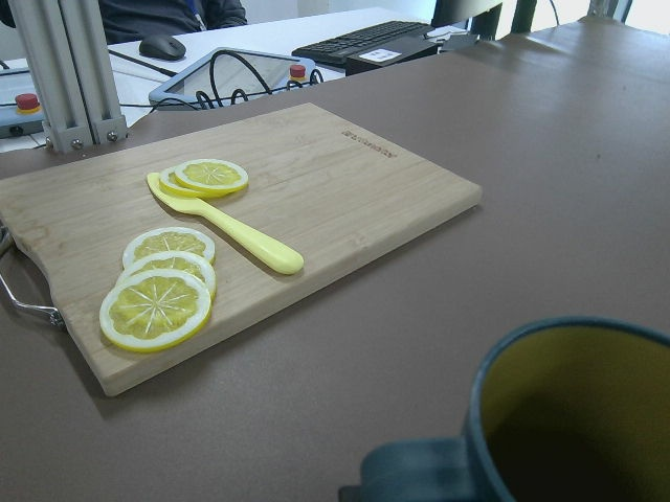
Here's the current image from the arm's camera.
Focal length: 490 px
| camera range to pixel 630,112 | 0.651 m. |
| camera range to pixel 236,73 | 0.884 m. |
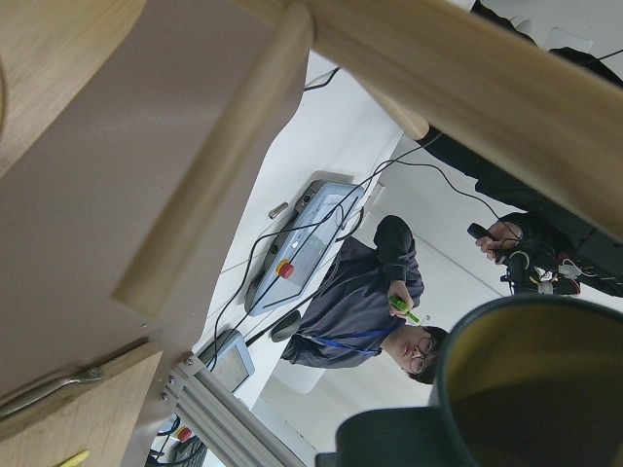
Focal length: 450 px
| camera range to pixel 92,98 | 0.226 m. |
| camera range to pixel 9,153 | 0.199 m. |
